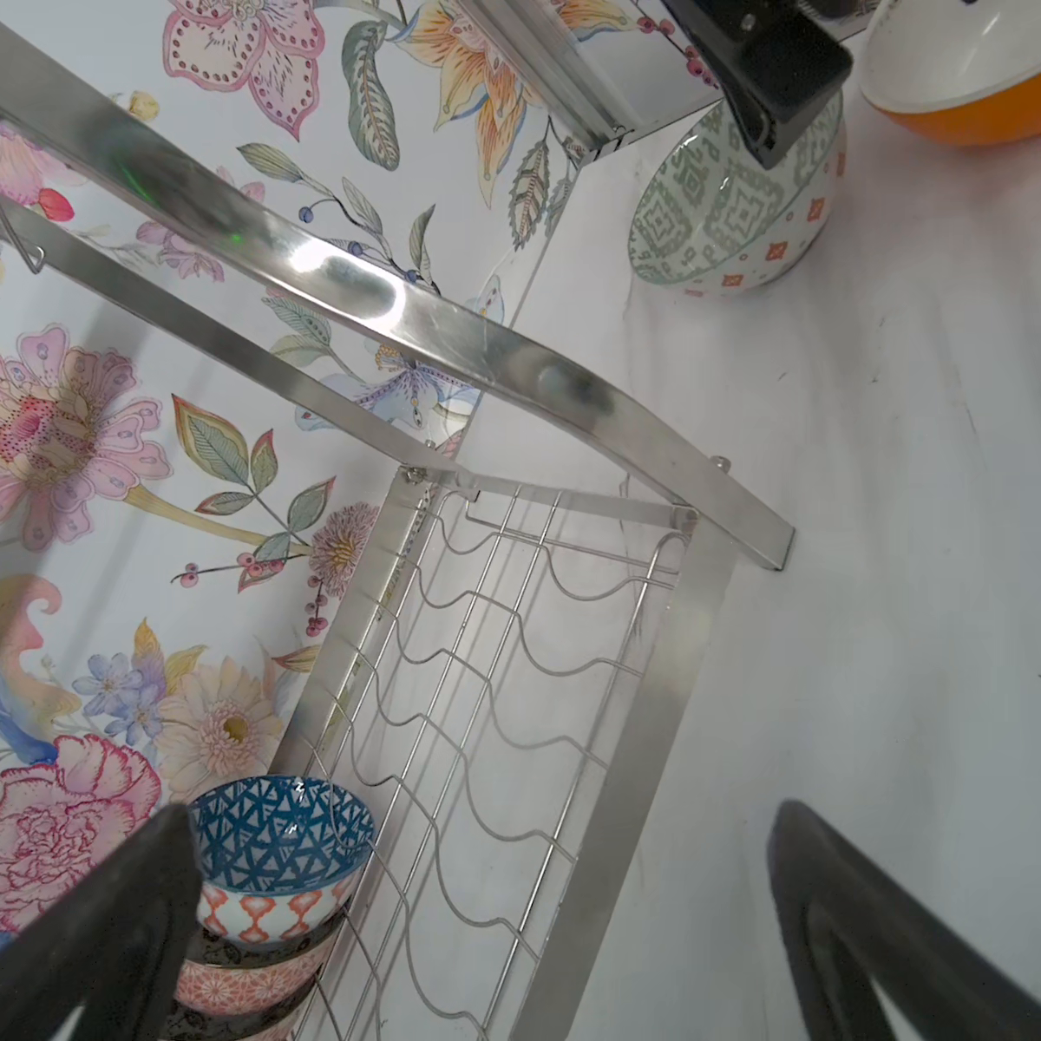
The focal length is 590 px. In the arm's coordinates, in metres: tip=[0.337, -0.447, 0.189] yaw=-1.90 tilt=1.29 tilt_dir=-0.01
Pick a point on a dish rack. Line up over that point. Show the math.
Dish rack: at (495, 721)
Where the gripper would land: (894, 922)
Gap right in the picture ≈ -0.179 m
Gap up in the picture ≈ 0.110 m
Picture right, in the arm's axes = (cos(yaw), sin(yaw)) = (cos(-1.90), sin(-1.90)) = (-0.323, -0.946)
Picture up, in the arm's axes = (-sin(yaw), cos(yaw)) = (0.946, -0.323)
Move = gap right · picture right + gap up · picture up = -0.179 · (-0.323, -0.946) + 0.110 · (0.946, -0.323) = (0.162, 0.134) m
Goal = tip + move = (0.337, -0.447) + (0.162, 0.134) = (0.499, -0.313) m
Length of the move = √(0.162² + 0.134²) = 0.210 m
Lined up to begin with (within 0.02 m)? 0.210 ≥ 0.02, so no
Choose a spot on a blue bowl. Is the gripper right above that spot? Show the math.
Blue bowl: at (281, 833)
Where the gripper would land: (894, 922)
Gap right in the picture ≈ -0.313 m
Gap up in the picture ≈ 0.064 m
Picture right, in the arm's axes = (cos(yaw), sin(yaw)) = (cos(-1.90), sin(-1.90)) = (-0.323, -0.946)
Picture up, in the arm's axes = (-sin(yaw), cos(yaw)) = (0.946, -0.323)
Move = gap right · picture right + gap up · picture up = -0.313 · (-0.323, -0.946) + 0.064 · (0.946, -0.323) = (0.162, 0.275) m
Goal = tip + move = (0.337, -0.447) + (0.162, 0.275) = (0.499, -0.172) m
Length of the move = √(0.162² + 0.275²) = 0.319 m
Lined up (within 0.02 m)? 0.319 ≥ 0.02, so no
